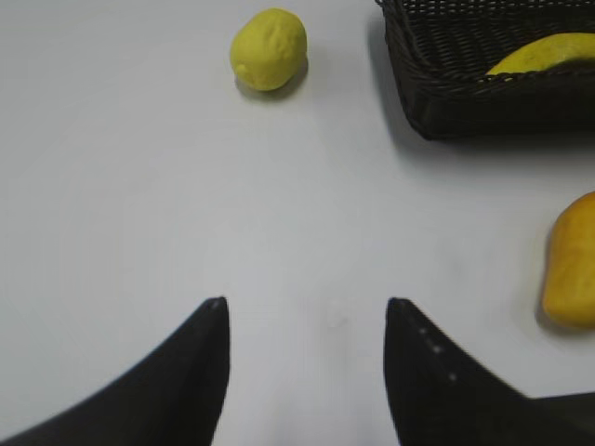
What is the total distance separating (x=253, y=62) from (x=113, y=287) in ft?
0.695

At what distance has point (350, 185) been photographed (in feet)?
1.266

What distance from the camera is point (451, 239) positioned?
36.4 cm

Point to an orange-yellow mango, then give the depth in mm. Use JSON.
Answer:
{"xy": [571, 265], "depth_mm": 315}

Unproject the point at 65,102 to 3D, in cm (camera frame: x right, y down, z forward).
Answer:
(-21.0, -9.6, 41.9)

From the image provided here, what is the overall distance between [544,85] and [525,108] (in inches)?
1.27

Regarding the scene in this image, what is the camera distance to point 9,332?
32.1cm

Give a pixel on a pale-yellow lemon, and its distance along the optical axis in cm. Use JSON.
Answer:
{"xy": [268, 50], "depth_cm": 38.4}

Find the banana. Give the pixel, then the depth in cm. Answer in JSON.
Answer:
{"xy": [548, 54], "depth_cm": 39.5}

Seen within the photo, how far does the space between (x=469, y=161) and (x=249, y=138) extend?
19.3 cm

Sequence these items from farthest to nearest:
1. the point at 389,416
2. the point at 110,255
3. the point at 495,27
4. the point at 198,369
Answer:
the point at 495,27
the point at 110,255
the point at 389,416
the point at 198,369

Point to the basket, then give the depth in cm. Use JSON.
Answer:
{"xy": [465, 93], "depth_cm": 32.0}

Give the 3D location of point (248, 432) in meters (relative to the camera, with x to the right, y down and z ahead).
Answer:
(-0.031, 0.145, 0.297)

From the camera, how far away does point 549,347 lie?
327mm

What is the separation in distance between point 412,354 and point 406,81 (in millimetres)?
304

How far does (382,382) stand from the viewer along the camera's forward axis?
1.027 ft

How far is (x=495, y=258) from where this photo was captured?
1.172 ft

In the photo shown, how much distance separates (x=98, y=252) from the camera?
13.85 inches

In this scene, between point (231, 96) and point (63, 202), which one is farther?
point (231, 96)

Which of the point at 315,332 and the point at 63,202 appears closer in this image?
the point at 315,332

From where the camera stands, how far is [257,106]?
423mm
